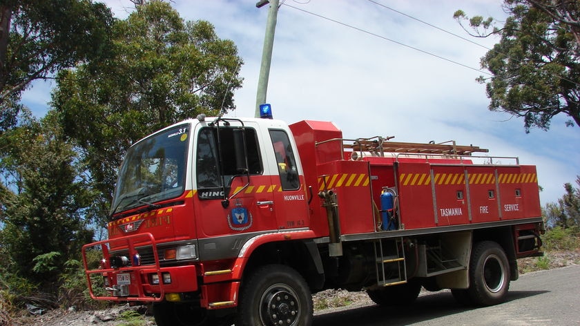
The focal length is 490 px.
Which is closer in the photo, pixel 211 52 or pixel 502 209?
pixel 502 209

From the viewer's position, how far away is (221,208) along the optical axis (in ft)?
17.7

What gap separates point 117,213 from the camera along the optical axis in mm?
5969

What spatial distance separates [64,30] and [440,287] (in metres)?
10.7

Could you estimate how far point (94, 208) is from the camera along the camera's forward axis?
14.0 metres

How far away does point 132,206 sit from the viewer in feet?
18.6

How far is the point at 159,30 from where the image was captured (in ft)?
52.9

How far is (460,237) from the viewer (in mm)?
8250

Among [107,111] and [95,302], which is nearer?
[95,302]

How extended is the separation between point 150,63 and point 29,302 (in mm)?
7079

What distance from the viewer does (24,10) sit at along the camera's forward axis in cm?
1201

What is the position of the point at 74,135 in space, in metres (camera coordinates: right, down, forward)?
(-6.32, -0.82, 14.34)

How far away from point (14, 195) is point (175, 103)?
15.9 feet

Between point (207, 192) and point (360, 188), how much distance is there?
2.30 metres

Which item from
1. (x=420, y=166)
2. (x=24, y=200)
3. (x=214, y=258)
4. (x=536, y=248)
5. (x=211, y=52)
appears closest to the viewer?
(x=214, y=258)

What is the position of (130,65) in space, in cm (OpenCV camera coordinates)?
(-463, -282, 1423)

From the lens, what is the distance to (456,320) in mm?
7258

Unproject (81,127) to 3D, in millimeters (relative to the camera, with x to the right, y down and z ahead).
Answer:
(-6030, -1030, 14172)

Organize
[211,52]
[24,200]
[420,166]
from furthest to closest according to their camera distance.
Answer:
[211,52] > [24,200] > [420,166]

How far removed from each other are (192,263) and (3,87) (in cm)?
1089

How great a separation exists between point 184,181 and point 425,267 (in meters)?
4.18

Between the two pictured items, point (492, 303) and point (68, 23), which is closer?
point (492, 303)

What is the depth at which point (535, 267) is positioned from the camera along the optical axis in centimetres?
1485
